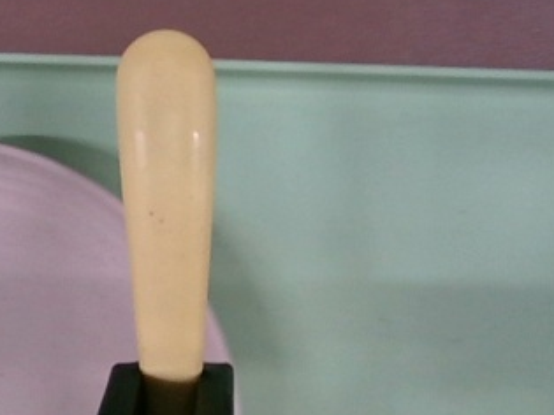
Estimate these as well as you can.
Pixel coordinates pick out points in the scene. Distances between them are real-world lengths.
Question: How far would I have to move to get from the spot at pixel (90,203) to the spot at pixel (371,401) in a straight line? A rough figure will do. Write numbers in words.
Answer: one hundred twenty-four millimetres

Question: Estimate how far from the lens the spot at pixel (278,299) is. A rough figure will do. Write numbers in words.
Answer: two hundred forty-nine millimetres

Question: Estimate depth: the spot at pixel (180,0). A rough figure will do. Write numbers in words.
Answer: two hundred thirty-one millimetres

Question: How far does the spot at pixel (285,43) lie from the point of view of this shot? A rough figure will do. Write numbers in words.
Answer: two hundred thirty-four millimetres

